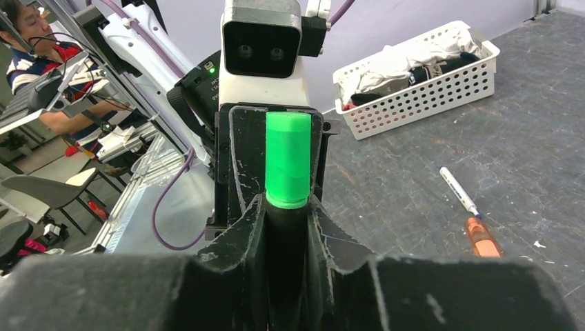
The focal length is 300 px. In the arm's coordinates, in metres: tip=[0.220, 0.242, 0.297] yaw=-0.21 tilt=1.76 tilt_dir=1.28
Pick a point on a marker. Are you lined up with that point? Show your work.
Marker: at (454, 184)
Going straight down, the gripper lands: below the image
Gap right in the image ~ 0.143 m
Gap up in the image ~ 0.224 m
Image right, in the arm's axes = (cos(yaw), sin(yaw)) = (cos(-0.21), sin(-0.21)) = (0.978, -0.208)
Image up, in the arm's axes = (-sin(yaw), cos(yaw)) = (0.208, 0.978)
Move = gap right * image right + gap up * image up = 0.143 * (0.978, -0.208) + 0.224 * (0.208, 0.978) = (0.186, 0.189) m
New position = tip + move = (0.220, 0.242) + (0.186, 0.189) = (0.406, 0.431) m
Length of the move = sqrt(0.186**2 + 0.189**2) = 0.265 m
Lined up (within 0.02 m)? 0.265 >= 0.02, so no
